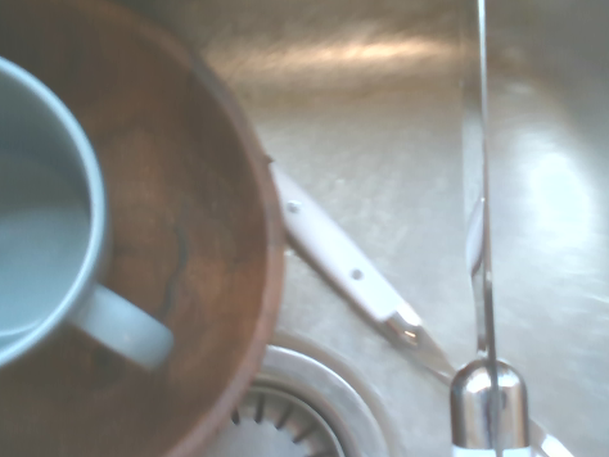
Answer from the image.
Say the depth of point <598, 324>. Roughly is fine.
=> Point <598, 324> sits 12 in from the camera.
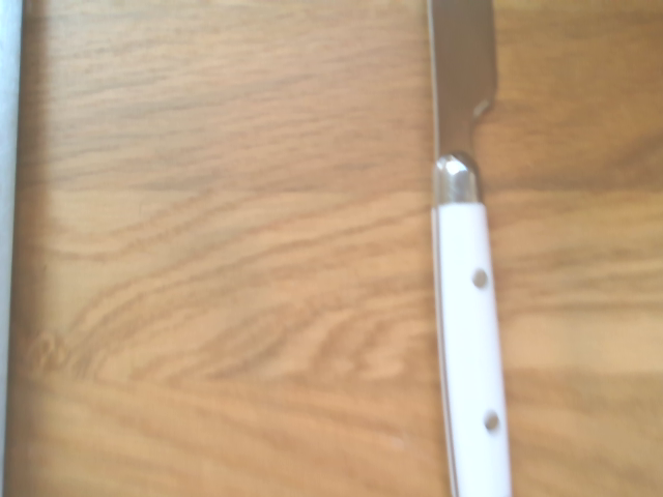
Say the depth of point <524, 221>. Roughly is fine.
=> Point <524, 221> sits 7 in from the camera.
